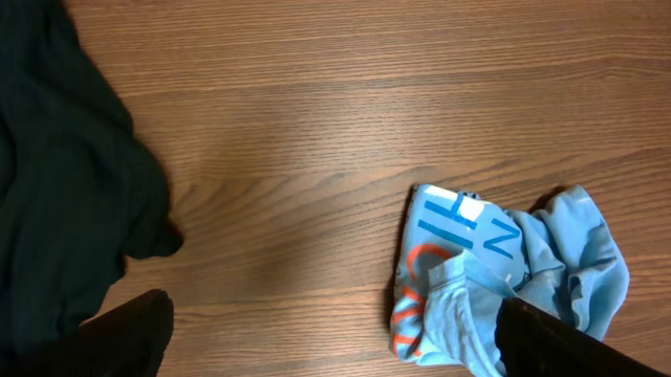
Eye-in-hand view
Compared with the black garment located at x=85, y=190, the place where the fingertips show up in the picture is lower.
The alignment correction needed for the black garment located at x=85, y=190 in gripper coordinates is 22.1 centimetres to the left and 5.9 centimetres down.
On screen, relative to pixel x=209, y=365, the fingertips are higher.
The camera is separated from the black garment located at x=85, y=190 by 29.6 centimetres.
